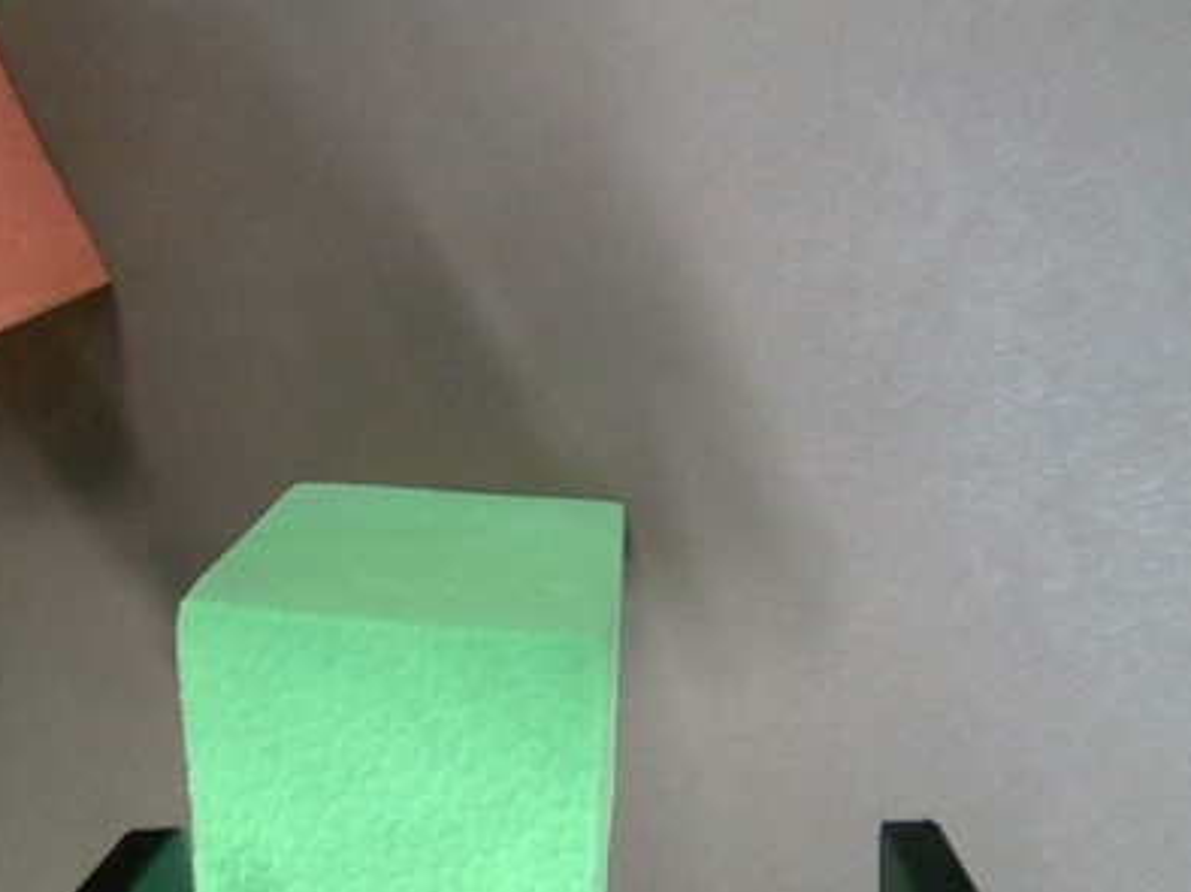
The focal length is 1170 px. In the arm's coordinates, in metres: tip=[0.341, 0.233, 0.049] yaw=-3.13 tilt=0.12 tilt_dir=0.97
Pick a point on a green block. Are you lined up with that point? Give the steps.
Green block: pixel (412, 742)
Spot straight below the gripper: (537, 838)
Gap right in the picture ≈ -0.016 m
Gap up in the picture ≈ 0.017 m
Picture right, in the arm's axes = (cos(yaw), sin(yaw)) = (cos(-3.13), sin(-3.13)) = (-1.000, -0.012)
Picture up, in the arm's axes = (-sin(yaw), cos(yaw)) = (0.012, -1.000)
Move = gap right * picture right + gap up * picture up = -0.016 * (-1.000, -0.012) + 0.017 * (0.012, -1.000) = (0.016, -0.017) m
Target = tip + move = (0.341, 0.233) + (0.016, -0.017) = (0.357, 0.216) m
Distance to move = sqrt(0.016^2 + (-0.017)^2) = 0.023 m
Lined up (within 0.02 m)? 0.023 >= 0.02, so no
